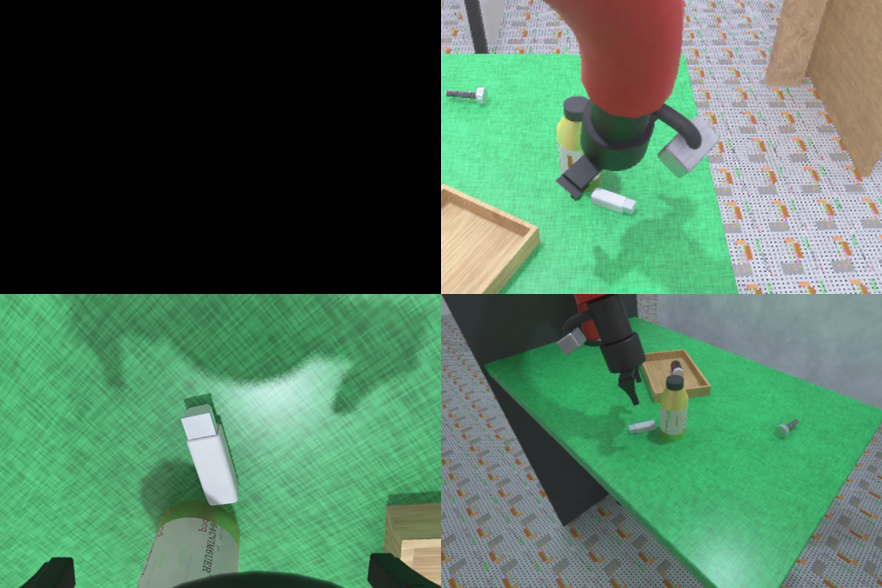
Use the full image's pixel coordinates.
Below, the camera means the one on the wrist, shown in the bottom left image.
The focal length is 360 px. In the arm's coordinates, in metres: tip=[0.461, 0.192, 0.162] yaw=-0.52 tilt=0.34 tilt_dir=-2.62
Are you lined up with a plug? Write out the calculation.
Plug: at (211, 455)
Where the gripper would land: (237, 443)
Offset right in the picture ~ -0.011 m
Offset up in the picture ~ 0.001 m
Picture right, in the arm's axes = (cos(yaw), sin(yaw)) = (cos(-0.52), sin(-0.52)) = (0.868, -0.497)
Picture up, in the arm's axes = (-sin(yaw), cos(yaw)) = (0.497, 0.868)
Move = offset right * picture right + offset up * picture up = -0.011 * (0.868, -0.497) + 0.001 * (0.497, 0.868) = (-0.009, 0.006) m
Goal = tip + move = (0.461, 0.192) + (-0.009, 0.006) = (0.452, 0.198) m
Length of the move = sqrt((-0.009)**2 + 0.006**2) = 0.011 m
Lined up (within 0.02 m)? 0.011 < 0.02, so yes
